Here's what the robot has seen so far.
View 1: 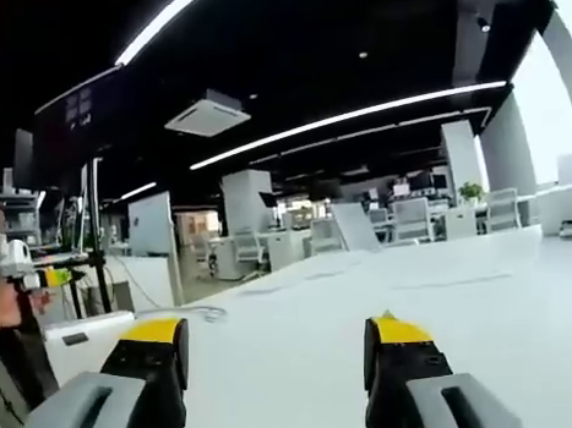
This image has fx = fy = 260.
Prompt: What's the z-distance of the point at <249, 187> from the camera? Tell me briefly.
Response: Maybe 5.09 meters.

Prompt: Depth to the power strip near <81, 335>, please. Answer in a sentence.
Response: That's 0.34 meters.

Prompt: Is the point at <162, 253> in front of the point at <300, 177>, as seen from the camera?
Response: Yes

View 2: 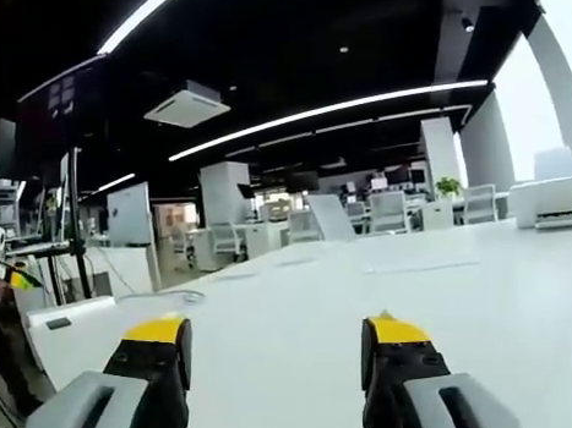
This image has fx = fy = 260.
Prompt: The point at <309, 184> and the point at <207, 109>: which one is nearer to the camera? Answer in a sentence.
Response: The point at <207, 109> is nearer the lens.

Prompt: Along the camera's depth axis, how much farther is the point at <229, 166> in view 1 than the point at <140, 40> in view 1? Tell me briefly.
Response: 3.59 meters, approximately.

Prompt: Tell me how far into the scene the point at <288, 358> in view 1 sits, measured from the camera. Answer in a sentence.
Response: That's 0.30 meters.

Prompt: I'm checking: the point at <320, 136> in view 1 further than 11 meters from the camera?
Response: No

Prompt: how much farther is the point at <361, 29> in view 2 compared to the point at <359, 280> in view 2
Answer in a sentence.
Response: It's 1.76 meters deeper.

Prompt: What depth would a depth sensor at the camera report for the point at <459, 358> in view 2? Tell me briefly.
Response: About 0.18 meters from the camera.

